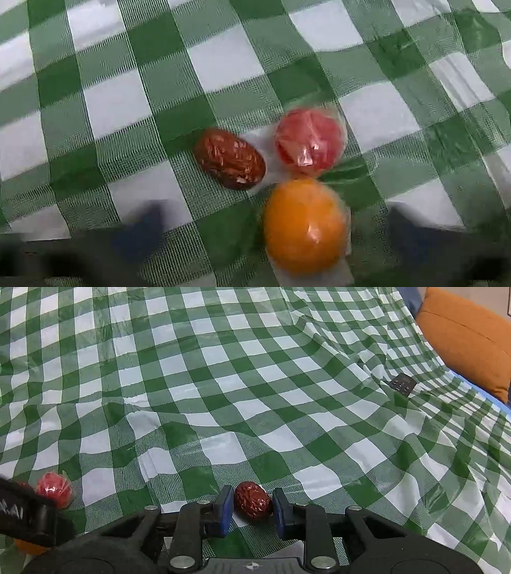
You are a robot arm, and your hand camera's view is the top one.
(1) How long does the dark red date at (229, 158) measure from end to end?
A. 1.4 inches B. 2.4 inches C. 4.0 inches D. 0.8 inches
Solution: A
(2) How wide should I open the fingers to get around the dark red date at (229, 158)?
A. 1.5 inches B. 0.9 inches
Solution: B
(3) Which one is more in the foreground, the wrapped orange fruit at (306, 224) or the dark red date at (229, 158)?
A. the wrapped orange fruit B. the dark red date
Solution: A
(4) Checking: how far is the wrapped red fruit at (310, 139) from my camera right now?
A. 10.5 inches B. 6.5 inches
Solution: B
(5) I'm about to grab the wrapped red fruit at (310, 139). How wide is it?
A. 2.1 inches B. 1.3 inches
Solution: B
